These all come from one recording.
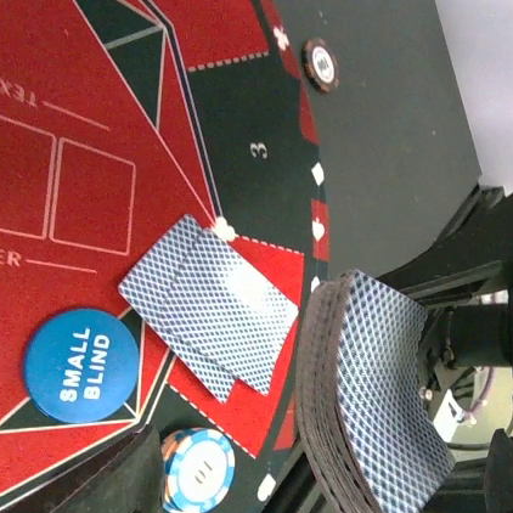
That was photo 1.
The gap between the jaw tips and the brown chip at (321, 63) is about 33.4 centimetres.
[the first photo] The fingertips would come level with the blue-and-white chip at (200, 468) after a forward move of 10.0 centimetres.
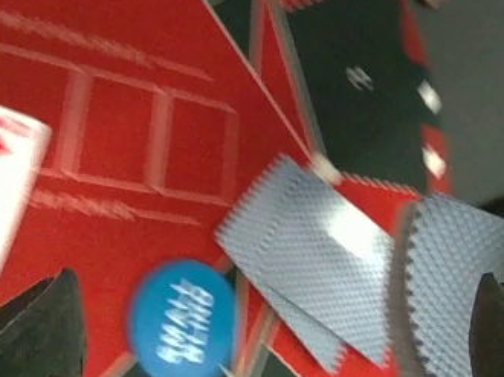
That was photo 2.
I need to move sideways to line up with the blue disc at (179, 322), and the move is 4.1 centimetres to the left.
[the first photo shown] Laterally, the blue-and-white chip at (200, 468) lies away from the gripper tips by 6.2 centimetres to the left.
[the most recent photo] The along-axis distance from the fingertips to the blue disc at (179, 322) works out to 10.6 centimetres.
